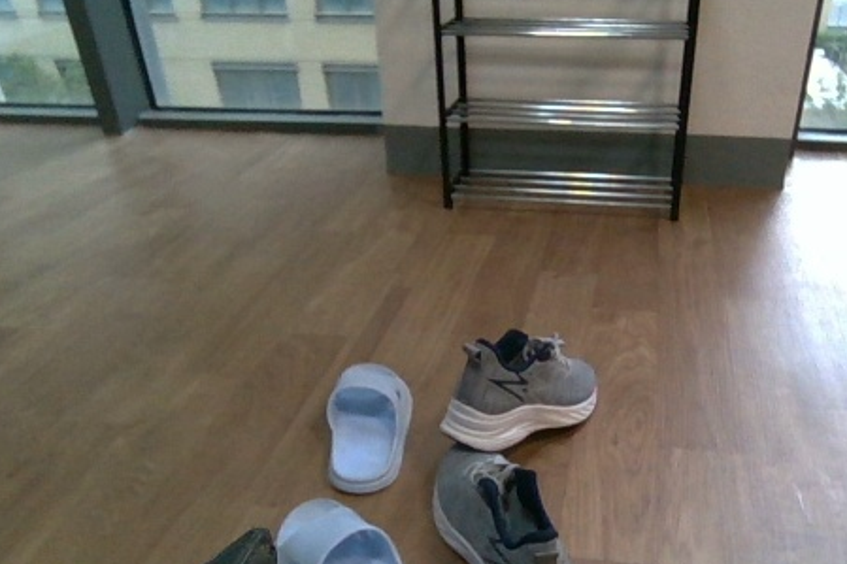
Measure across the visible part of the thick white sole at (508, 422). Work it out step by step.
True size ≈ 17.7 cm
Edge pixels: (442, 426), (585, 419)
Apparent size = √((585 - 442)² + (426 - 419)²) = 143 px
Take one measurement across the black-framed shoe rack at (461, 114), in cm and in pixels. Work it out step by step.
True size ≈ 53.0 cm
Edge pixels: (436, 73), (691, 73)
Apparent size = 691 - 436 = 255 px
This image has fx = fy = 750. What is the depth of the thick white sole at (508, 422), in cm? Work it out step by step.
Distance = focal length × true size / apparent size = 750 × 17.7 / 143 = 92.8 cm
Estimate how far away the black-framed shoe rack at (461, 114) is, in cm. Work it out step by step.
Distance = focal length × true size / apparent size = 750 × 53.0 / 255 = 155.9 cm
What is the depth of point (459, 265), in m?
1.375
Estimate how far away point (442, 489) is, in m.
0.777
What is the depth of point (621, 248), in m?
1.444
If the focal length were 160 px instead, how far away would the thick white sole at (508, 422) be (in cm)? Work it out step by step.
Distance = focal length × true size / apparent size = 160 × 17.7 / 143 = 19.8 cm
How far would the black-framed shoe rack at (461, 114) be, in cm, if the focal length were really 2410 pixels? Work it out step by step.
Distance = focal length × true size / apparent size = 2410 × 53.0 / 255 = 500.9 cm
